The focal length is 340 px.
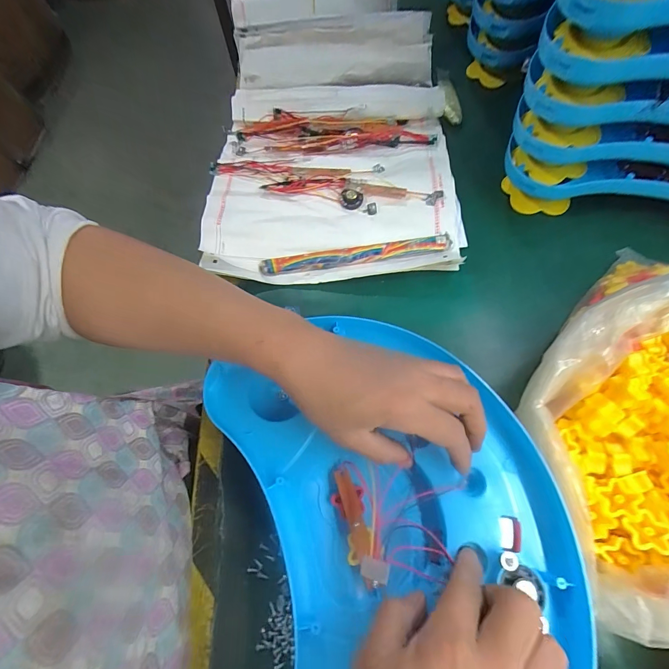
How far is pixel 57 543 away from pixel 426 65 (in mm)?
593

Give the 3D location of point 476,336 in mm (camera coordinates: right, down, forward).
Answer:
(150, 2, 360)

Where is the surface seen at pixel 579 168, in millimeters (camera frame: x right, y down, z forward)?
(264, -179, 369)

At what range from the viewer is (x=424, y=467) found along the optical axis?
0.859 ft

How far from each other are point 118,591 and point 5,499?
7.1cm

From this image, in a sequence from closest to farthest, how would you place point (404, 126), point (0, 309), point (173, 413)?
1. point (0, 309)
2. point (173, 413)
3. point (404, 126)

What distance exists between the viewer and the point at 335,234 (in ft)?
1.265

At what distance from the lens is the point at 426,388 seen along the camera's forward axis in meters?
0.225

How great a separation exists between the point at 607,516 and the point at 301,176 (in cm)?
42.2

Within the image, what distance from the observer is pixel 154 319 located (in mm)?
263

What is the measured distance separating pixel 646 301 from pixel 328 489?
275mm

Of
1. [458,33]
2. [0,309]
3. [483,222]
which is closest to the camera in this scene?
[0,309]

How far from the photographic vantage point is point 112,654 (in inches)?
6.20

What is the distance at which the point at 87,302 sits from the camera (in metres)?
0.255

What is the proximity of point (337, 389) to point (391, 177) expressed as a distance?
0.304m

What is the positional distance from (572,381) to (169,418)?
0.370 metres

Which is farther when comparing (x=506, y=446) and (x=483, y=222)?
(x=483, y=222)

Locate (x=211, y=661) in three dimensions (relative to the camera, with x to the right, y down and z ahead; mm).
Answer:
(-89, 237, 248)

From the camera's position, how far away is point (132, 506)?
0.196 meters

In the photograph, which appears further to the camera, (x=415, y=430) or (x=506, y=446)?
(x=506, y=446)

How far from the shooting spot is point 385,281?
0.371m

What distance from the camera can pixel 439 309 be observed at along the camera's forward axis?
0.363m
